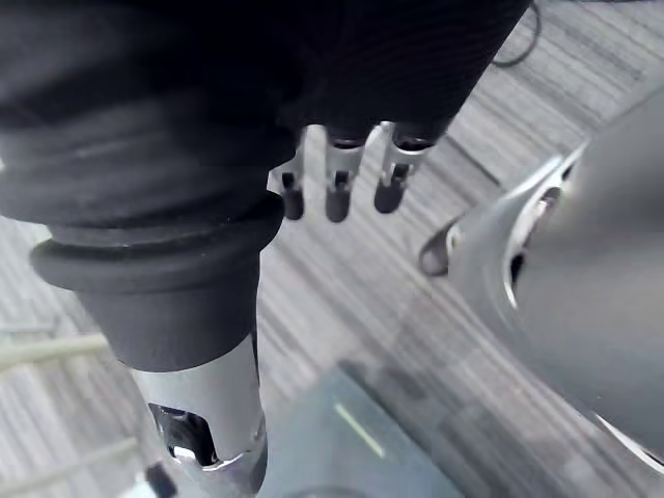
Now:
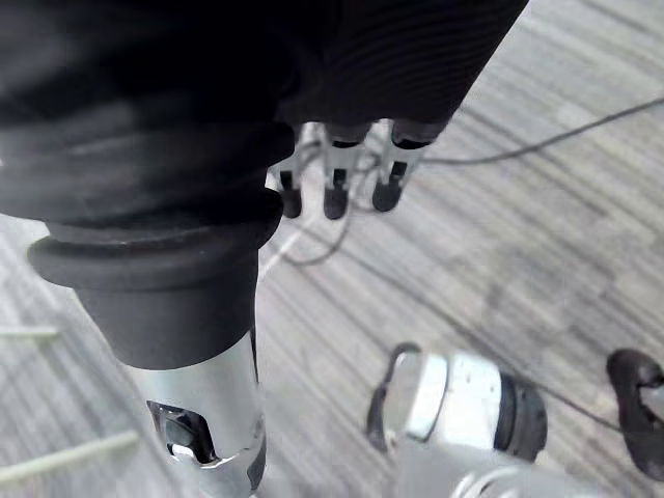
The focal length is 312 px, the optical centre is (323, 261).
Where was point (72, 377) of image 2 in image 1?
hidden
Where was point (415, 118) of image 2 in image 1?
on the gripper
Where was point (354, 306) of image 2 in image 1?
[472, 191]
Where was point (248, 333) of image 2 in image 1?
on the gripper
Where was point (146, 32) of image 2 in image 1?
on the gripper
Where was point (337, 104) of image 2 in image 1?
on the gripper
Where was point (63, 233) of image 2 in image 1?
on the gripper
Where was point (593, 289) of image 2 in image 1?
out of view
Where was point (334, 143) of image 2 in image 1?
on the gripper
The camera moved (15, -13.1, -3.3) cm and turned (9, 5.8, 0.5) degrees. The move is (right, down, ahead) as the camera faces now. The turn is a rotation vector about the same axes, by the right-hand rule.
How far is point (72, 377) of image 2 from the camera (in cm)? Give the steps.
In image 1: hidden, so can't triangulate
Estimated depth ≈ 79.8 cm
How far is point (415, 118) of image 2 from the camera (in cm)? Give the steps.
In image 1: it moves with the camera, so can't triangulate
Estimated depth ≈ 9.3 cm
